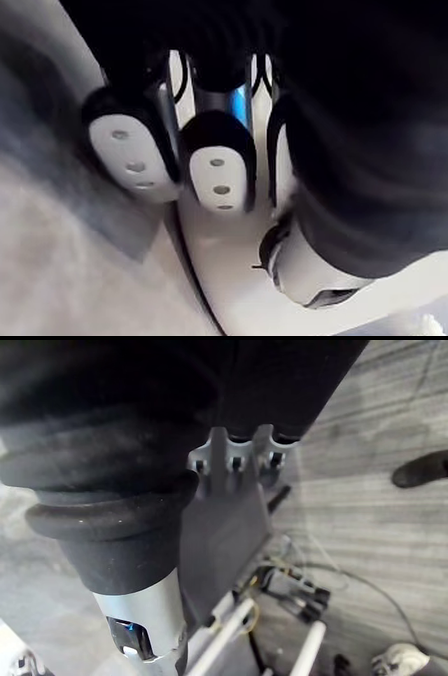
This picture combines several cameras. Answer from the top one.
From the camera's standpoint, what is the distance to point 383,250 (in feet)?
0.225

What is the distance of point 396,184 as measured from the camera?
5.8cm

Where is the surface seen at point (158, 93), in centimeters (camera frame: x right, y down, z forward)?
(-1.5, -1.7, 9.7)

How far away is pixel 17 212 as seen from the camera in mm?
82

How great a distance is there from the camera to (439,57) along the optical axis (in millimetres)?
48

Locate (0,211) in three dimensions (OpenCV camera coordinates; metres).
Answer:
(-0.041, 0.009, 0.078)

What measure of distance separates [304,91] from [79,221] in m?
0.065

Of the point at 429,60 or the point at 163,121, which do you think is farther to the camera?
the point at 163,121

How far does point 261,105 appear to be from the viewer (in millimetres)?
137

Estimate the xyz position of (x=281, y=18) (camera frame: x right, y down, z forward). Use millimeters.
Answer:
(10, -24, 66)

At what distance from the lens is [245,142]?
0.315 ft

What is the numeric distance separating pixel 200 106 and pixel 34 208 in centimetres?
4.8

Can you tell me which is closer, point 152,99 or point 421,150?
point 421,150

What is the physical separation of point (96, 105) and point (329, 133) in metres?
0.054

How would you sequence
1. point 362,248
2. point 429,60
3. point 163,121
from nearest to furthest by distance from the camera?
point 429,60, point 362,248, point 163,121

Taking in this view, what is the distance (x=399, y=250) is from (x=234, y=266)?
8.3 cm

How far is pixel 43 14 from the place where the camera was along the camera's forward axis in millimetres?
113

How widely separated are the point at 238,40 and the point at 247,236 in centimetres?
7.9

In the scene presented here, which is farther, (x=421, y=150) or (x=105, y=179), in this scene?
(x=105, y=179)

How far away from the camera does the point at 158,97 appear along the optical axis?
98 millimetres

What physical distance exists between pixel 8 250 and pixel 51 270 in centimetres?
1.1

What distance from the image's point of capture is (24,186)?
0.281 ft

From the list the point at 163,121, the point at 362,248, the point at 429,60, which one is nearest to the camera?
the point at 429,60
